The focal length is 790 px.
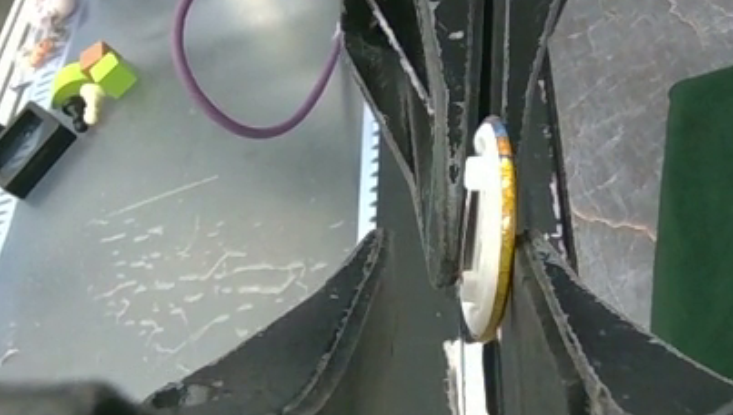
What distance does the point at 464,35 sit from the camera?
0.156 meters

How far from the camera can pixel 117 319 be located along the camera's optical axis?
564 mm

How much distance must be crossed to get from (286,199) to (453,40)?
0.387 metres

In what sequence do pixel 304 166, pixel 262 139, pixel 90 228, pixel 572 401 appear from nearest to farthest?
pixel 572 401 → pixel 304 166 → pixel 262 139 → pixel 90 228

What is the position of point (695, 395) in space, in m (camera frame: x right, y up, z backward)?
(0.030, -0.017, -0.071)

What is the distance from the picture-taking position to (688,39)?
1.422 feet

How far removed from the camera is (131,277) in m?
0.576

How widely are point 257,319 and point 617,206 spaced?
228 mm

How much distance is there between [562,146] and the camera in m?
0.444

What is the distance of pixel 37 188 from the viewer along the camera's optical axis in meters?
0.694

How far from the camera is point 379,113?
0.647 feet

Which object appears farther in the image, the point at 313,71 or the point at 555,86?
the point at 313,71

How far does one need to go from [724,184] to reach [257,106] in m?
0.353

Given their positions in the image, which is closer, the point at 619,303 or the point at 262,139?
the point at 619,303

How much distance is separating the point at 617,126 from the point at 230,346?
0.876 ft

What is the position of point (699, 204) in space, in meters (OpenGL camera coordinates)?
(0.165, 0.001, -0.373)

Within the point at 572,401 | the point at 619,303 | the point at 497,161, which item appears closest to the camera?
the point at 572,401

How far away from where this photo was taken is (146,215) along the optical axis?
602 mm

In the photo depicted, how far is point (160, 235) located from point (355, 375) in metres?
0.510

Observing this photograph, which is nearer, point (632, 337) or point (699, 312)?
point (632, 337)

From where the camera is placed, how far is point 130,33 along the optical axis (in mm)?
747

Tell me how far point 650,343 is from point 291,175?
1.520 feet

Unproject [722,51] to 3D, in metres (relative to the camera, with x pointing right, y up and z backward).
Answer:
(0.201, 0.087, -0.418)
